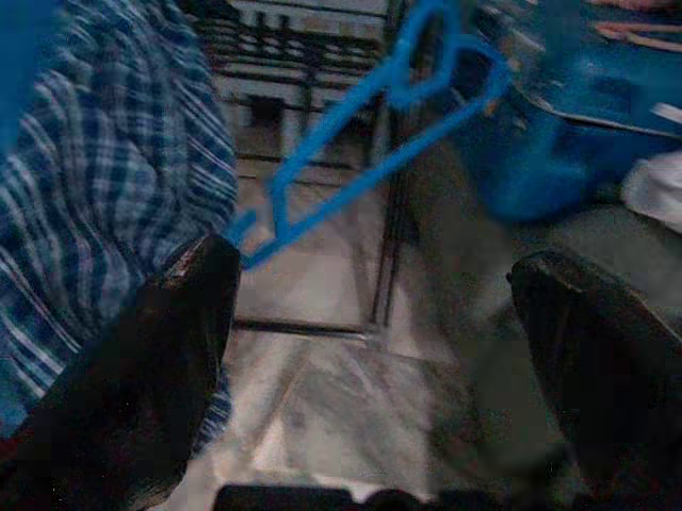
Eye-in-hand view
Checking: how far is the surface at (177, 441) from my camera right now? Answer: About 7.3 cm.
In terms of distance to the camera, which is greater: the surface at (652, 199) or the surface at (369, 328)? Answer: The surface at (369, 328) is further away.
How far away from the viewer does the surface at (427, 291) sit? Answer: About 110.3 cm.
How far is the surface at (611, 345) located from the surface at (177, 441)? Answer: My estimate is 7.3 cm.
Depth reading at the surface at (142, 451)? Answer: Close to 6.6 cm.
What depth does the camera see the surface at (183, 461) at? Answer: About 7.7 cm.
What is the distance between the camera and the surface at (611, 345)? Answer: Roughly 6.9 cm from the viewpoint.
